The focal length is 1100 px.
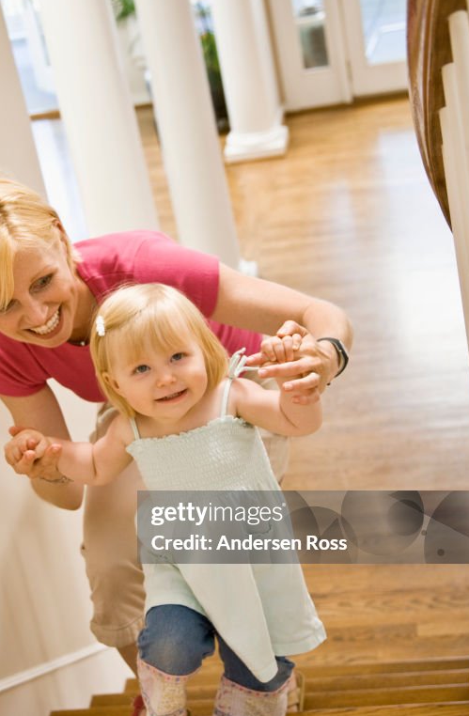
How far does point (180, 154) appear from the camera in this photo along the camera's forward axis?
5409 millimetres

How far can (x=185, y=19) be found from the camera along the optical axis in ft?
16.9

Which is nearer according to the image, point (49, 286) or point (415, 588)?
point (49, 286)

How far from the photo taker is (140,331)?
1.85 metres

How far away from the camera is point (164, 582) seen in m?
2.03

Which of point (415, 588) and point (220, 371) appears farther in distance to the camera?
point (415, 588)

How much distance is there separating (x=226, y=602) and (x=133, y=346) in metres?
0.51

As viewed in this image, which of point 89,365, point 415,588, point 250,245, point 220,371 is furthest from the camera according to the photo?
point 250,245

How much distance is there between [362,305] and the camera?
5667mm

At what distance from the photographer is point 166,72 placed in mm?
5216

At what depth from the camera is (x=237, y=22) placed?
7892 mm

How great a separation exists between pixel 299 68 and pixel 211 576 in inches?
301

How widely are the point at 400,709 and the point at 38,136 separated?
7.22 m

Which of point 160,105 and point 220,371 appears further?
point 160,105

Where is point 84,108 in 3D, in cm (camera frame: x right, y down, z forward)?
(-59, -97, 427)

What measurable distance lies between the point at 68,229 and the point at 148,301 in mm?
5268

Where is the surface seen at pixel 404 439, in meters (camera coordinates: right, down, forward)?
(0.70, 0.34, 4.54)

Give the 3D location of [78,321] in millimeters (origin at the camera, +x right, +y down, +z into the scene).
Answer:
(-319, -74, 2238)

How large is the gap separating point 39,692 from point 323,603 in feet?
3.73

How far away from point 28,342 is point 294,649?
79 centimetres

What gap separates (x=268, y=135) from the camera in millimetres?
8310

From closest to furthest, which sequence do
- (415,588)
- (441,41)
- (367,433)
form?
(441,41) → (415,588) → (367,433)

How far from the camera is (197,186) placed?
5.44m
